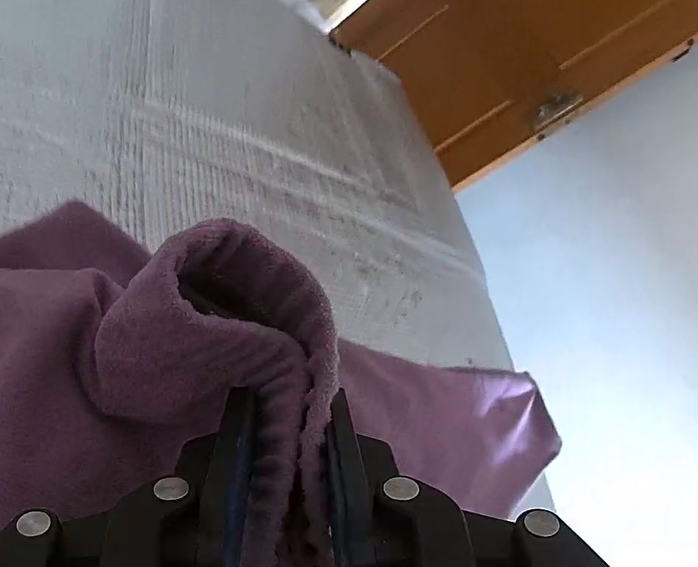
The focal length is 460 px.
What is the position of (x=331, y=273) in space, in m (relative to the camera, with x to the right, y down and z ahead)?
(-0.013, -0.008, 0.336)

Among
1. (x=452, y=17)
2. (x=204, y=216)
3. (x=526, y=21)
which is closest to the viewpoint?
(x=204, y=216)

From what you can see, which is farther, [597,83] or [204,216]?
[597,83]

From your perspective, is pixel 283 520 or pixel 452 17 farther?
pixel 452 17

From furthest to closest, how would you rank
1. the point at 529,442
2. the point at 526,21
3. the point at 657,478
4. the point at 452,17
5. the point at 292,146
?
the point at 452,17, the point at 526,21, the point at 657,478, the point at 529,442, the point at 292,146

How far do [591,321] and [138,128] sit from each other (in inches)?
53.39

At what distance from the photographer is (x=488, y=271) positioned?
150.4 cm

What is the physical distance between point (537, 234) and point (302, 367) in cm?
144.4

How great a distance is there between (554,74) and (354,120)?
0.979m

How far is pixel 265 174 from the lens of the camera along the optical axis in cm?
32.8

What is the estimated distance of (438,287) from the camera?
1.546 ft

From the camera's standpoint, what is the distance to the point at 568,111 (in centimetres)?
111.2

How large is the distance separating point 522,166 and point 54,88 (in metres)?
1.471

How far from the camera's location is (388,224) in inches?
17.44

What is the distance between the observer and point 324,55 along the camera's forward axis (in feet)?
1.772

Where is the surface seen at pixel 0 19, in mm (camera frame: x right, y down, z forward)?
(-216, -172, 190)

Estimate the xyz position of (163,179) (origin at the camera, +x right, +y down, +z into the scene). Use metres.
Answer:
(-0.109, -0.062, 0.249)

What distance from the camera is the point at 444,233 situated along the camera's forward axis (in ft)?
1.808

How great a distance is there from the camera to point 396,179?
1.694 ft

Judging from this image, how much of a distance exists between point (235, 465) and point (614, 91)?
1.352 meters

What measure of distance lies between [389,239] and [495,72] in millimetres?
1134

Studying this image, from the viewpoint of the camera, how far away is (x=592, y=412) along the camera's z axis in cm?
121.5

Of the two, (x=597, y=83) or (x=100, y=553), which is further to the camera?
(x=597, y=83)
